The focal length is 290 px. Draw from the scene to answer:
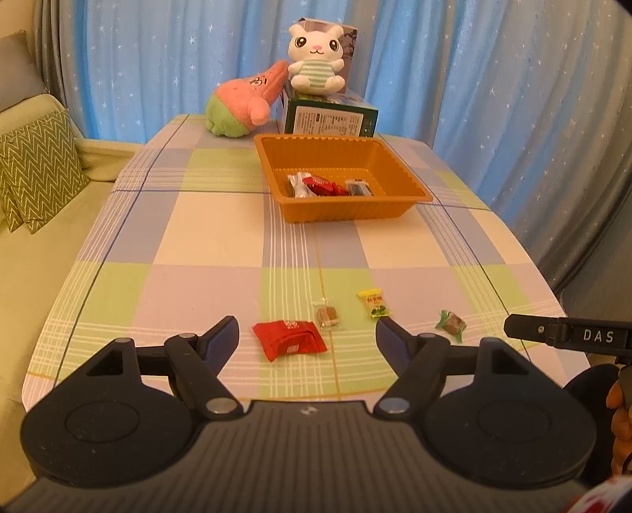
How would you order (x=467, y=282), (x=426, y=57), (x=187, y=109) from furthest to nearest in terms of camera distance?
1. (x=187, y=109)
2. (x=426, y=57)
3. (x=467, y=282)

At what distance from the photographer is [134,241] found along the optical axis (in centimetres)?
37.1

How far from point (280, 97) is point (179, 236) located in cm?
54.0

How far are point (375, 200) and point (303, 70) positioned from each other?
0.354m

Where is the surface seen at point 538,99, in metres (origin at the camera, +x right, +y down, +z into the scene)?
(0.837, -0.547, 0.716)

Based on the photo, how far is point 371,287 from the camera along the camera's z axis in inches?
15.06

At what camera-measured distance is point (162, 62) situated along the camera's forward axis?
845 mm

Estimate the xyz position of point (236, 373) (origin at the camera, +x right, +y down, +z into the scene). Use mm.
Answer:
(-71, 122, 268)

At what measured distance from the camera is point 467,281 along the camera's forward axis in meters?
0.418

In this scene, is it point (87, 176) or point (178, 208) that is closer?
point (178, 208)

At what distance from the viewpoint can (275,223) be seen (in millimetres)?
449

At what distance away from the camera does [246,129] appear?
642 millimetres

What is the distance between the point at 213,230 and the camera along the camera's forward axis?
1.360 feet

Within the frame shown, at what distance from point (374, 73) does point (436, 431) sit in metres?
0.996

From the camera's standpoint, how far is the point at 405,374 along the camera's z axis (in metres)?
0.072

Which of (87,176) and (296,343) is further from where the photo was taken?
(87,176)

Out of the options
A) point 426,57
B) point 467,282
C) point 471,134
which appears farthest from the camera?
point 471,134

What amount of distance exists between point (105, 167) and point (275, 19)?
892mm

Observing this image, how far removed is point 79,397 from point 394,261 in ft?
1.379

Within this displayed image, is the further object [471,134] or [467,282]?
[471,134]

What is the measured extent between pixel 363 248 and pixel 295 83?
0.383m

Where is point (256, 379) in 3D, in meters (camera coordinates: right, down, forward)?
(-0.051, 0.127, 0.266)

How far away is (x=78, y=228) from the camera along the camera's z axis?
2.632 feet
